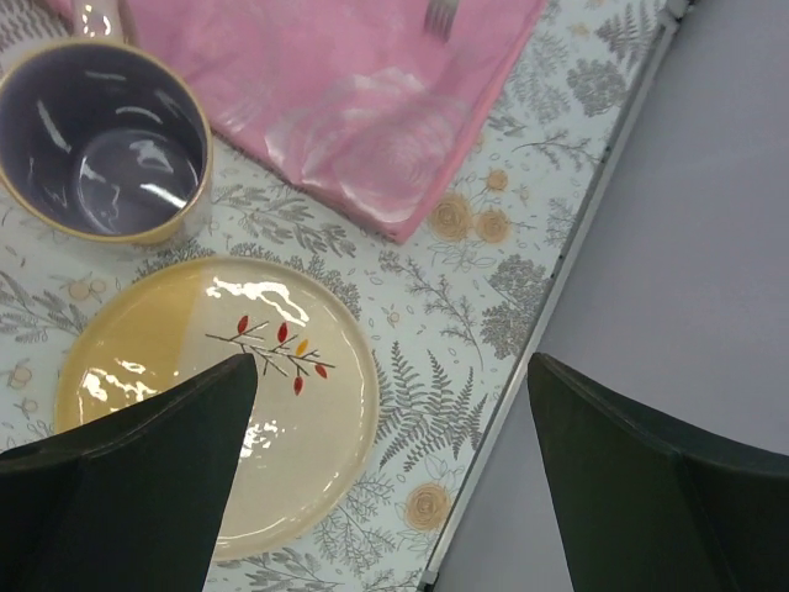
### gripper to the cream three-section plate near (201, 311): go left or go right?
Pretty sure it's left.

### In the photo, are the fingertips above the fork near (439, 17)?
No.

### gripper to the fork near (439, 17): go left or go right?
Pretty sure it's right.

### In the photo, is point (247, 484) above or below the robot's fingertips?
Point (247, 484) appears below the robot's fingertips in the photo.

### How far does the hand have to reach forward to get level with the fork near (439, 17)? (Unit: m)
0.33 metres or so.

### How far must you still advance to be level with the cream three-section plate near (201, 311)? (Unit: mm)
The cream three-section plate near (201, 311) is 123 millimetres ahead.

